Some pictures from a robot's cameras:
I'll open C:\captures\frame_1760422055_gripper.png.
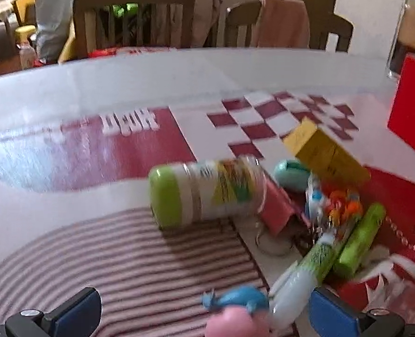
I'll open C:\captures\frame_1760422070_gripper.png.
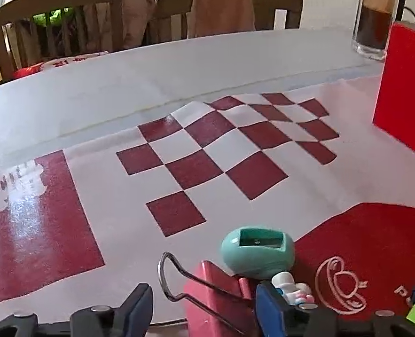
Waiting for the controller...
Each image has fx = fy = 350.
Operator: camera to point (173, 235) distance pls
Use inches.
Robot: 8.0 inches
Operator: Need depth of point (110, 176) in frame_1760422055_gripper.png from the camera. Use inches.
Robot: 11.8 inches
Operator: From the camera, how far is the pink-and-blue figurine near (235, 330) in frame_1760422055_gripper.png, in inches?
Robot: 6.3 inches
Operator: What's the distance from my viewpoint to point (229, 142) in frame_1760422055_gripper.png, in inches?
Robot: 14.1 inches
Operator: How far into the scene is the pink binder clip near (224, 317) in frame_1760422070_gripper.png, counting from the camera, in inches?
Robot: 5.5 inches
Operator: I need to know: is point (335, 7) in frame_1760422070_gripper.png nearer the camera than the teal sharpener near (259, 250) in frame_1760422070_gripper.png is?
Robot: no
